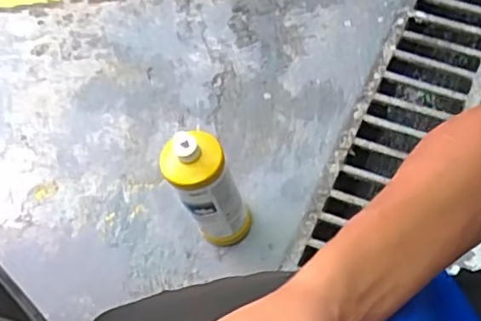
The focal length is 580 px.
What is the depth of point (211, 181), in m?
0.787
